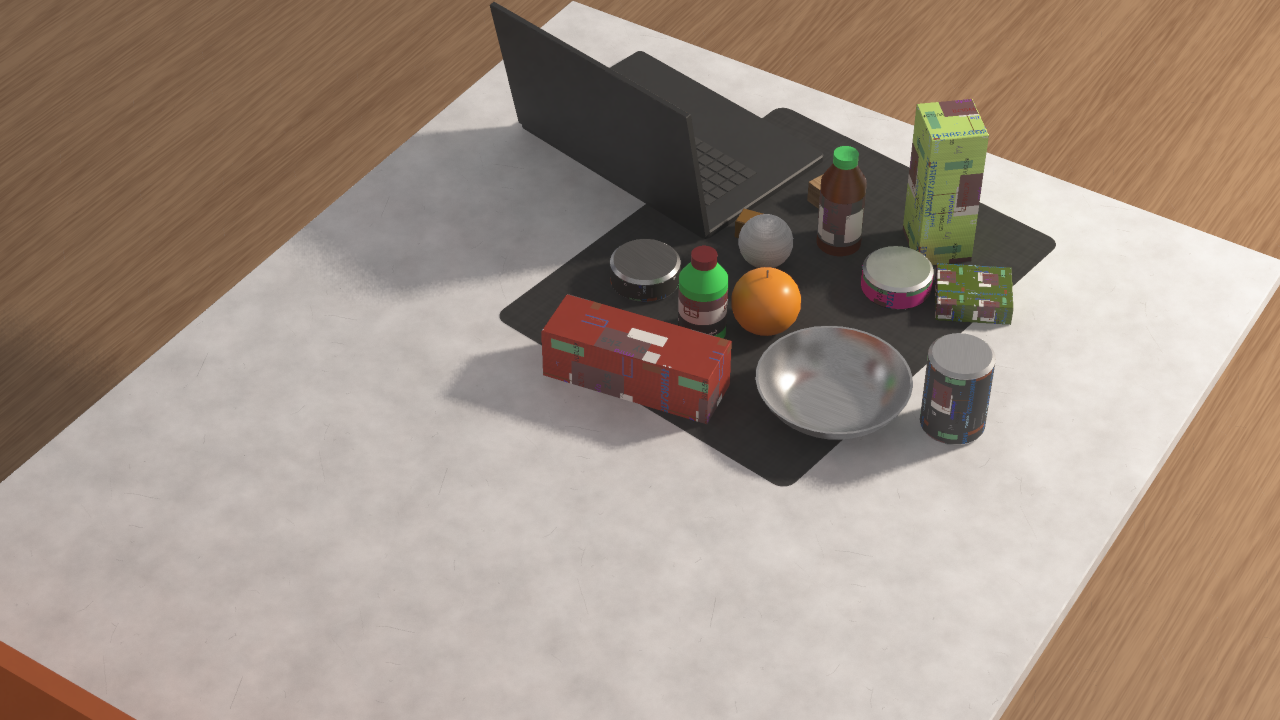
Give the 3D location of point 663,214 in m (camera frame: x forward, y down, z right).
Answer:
(2.709, -0.183, 0.030)

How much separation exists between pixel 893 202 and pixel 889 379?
352 mm

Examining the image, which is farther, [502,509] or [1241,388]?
[1241,388]

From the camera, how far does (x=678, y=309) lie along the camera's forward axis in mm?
2526

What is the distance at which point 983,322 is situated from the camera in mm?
2562

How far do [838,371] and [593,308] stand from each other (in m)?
0.293

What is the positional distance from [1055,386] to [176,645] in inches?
40.51

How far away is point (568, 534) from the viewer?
2.315 m

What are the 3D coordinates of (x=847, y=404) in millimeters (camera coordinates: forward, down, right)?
(2456, 51, 237)

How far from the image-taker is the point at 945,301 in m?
2.552

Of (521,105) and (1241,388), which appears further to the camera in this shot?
(1241,388)

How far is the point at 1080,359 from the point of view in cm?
251.9

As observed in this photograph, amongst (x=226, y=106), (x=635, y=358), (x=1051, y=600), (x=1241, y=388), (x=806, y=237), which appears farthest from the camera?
(x=226, y=106)

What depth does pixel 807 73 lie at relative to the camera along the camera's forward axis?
406.7cm

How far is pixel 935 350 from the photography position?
7.768ft

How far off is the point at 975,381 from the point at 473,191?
2.437 feet

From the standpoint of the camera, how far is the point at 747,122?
283.3cm

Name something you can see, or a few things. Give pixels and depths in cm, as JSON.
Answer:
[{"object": "laptop", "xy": [648, 128], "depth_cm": 259.0}, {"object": "box", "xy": [636, 358], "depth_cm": 241.5}]
